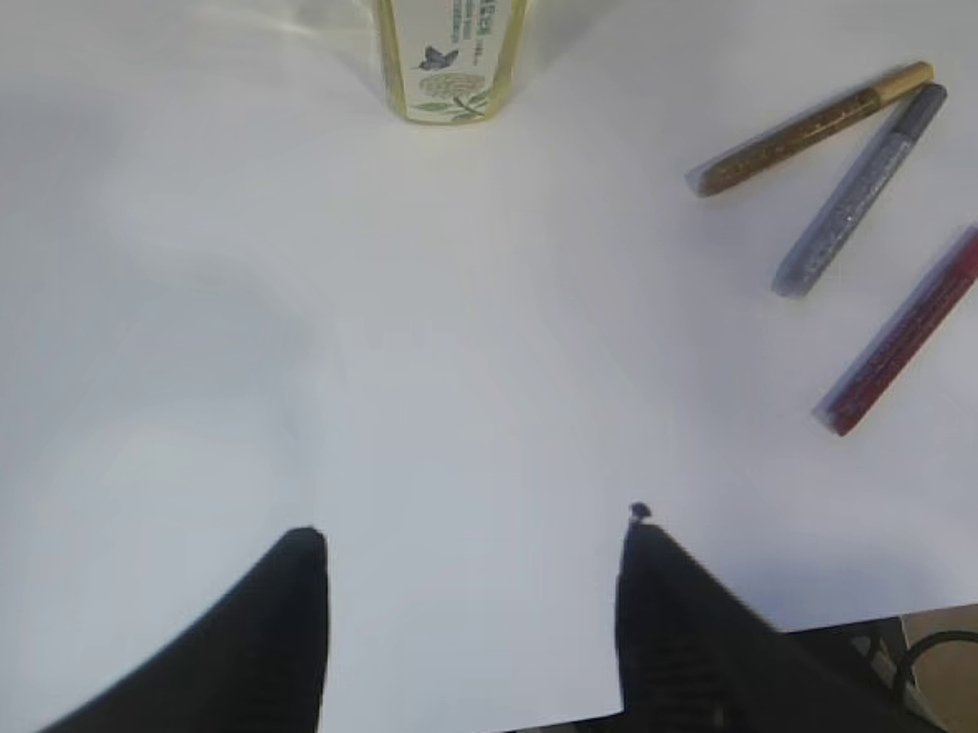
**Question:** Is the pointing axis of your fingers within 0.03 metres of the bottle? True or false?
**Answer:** false

